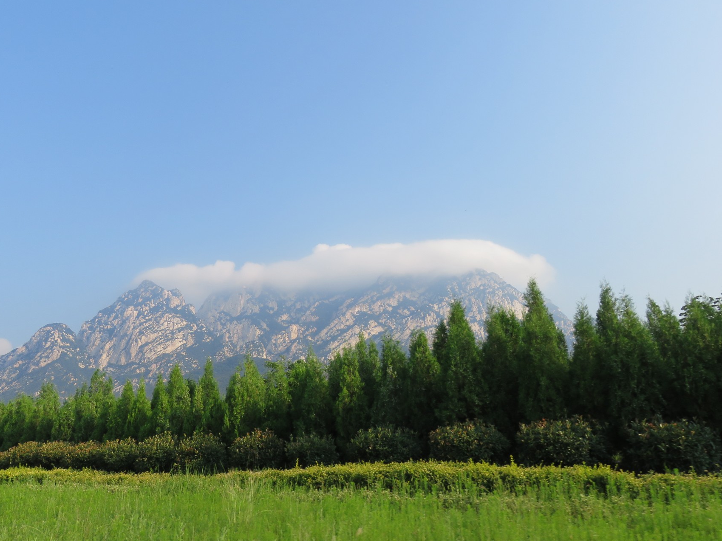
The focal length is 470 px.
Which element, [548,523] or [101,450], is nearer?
[548,523]

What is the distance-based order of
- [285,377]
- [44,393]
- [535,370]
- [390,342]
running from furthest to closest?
[44,393]
[285,377]
[390,342]
[535,370]

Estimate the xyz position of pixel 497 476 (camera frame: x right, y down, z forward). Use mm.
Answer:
(2170, 3283, 7534)

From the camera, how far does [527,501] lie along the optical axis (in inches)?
230

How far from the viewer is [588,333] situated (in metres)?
11.4

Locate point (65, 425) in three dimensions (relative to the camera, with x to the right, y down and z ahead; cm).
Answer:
(-1431, 756, 2307)

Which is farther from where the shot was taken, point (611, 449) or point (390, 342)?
point (390, 342)

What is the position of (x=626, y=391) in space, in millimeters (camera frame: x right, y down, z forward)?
(5801, 2670, 10290)

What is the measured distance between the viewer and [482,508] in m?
5.42

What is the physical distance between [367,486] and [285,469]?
354 cm

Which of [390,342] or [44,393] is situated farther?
[44,393]

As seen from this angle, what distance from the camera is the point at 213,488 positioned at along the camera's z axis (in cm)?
789

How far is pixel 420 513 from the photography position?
5.45 meters

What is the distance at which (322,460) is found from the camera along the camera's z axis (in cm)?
1260

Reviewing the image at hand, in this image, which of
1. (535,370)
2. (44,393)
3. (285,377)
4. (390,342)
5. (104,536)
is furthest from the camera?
(44,393)

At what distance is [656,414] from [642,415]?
0.48 meters

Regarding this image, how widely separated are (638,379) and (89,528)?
10384mm

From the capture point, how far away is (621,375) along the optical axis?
34.2 feet

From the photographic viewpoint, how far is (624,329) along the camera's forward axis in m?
10.7

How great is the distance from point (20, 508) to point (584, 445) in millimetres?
9883

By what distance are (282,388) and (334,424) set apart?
8.92 ft

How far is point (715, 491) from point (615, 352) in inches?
209

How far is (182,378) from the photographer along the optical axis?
21.5 m
